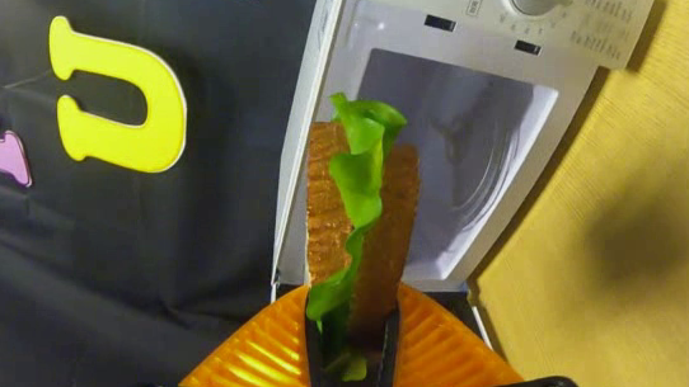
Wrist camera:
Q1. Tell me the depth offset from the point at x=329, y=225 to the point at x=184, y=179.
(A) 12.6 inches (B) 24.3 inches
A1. B

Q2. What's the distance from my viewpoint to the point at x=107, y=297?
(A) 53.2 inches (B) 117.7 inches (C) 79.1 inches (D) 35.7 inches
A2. D

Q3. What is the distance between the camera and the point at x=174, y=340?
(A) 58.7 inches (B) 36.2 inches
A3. B

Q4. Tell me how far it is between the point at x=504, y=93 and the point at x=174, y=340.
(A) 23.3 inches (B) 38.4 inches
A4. B

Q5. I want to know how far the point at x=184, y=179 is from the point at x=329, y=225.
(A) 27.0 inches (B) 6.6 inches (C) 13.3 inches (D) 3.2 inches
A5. A

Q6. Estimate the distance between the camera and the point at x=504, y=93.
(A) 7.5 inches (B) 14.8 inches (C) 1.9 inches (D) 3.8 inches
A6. B

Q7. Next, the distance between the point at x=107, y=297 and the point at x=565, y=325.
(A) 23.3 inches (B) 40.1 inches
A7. B

